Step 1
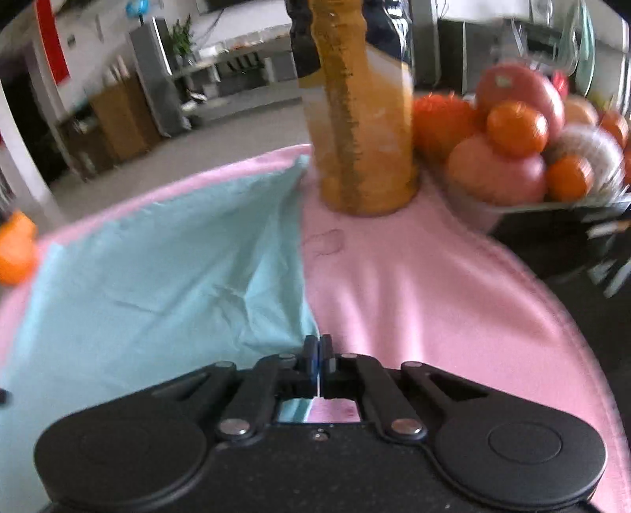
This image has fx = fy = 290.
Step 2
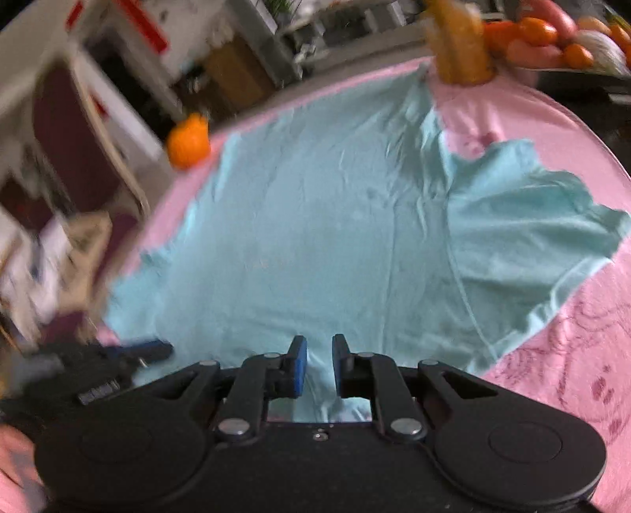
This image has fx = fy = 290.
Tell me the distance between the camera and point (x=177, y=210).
Approx. 44.9 cm.

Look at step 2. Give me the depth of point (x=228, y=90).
Approx. 191.9 cm.

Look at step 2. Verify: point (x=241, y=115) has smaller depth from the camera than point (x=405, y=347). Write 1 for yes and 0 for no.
0

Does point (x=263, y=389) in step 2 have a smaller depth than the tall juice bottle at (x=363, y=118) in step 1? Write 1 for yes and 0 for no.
1

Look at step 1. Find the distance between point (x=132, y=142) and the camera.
Approx. 160.4 cm.

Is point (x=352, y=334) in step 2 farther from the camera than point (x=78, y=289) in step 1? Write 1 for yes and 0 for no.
0

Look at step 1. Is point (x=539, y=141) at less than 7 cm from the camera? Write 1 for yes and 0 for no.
0

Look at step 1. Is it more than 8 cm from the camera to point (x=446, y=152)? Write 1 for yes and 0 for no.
1

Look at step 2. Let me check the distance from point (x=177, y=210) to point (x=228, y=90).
Approx. 204.0 cm.

